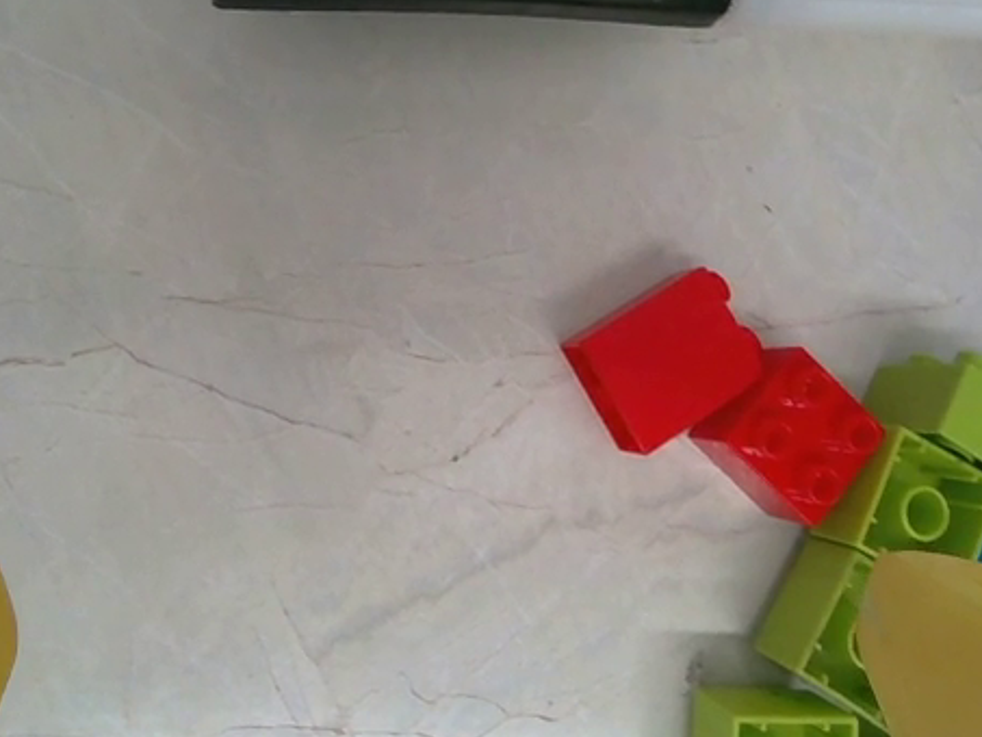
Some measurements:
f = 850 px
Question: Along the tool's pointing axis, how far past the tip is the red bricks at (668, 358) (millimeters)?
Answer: 108 mm

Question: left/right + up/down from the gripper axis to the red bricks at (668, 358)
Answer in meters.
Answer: right 0.057 m / down 0.034 m

